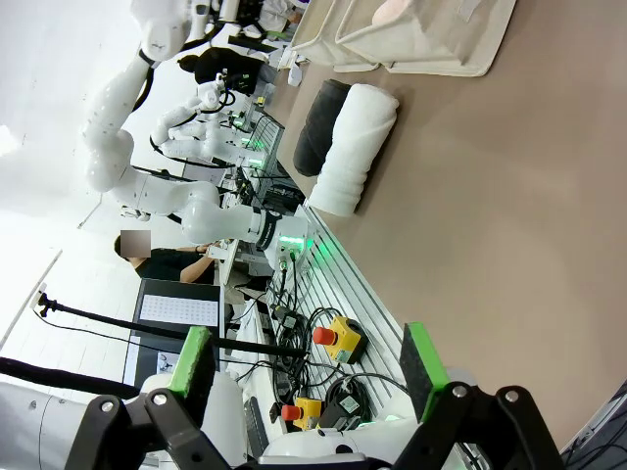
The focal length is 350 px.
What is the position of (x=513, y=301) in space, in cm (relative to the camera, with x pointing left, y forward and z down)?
(-17.9, 28.0, 5.4)

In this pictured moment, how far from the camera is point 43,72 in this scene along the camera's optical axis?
347.2cm

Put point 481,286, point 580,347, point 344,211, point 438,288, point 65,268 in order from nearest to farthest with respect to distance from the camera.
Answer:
point 580,347
point 481,286
point 438,288
point 344,211
point 65,268

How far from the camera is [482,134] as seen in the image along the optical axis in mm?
358

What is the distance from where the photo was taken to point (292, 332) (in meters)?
1.05

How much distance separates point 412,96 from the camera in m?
0.51

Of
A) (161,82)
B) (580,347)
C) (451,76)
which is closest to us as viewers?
(580,347)

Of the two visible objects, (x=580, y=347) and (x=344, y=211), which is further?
(x=344, y=211)

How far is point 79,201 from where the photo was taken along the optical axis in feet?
14.94

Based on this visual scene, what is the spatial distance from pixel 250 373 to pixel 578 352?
122.8cm

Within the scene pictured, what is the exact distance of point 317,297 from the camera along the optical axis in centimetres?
98.1

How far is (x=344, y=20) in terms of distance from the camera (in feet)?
1.76

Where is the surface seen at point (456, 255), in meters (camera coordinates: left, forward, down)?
(-0.154, 0.363, 0.015)

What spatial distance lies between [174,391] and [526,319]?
11.07 inches

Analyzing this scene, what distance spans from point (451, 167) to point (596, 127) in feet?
0.63

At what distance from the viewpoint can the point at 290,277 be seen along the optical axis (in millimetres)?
1195

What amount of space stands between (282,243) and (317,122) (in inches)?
19.93

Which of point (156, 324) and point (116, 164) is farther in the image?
point (156, 324)

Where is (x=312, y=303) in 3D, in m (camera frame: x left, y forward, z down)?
(0.007, 1.005, 0.177)

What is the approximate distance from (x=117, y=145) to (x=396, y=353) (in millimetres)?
798

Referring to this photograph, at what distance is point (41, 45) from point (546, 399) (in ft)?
18.90

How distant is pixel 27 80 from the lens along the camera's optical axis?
343.8 centimetres

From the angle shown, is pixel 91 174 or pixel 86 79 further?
pixel 86 79
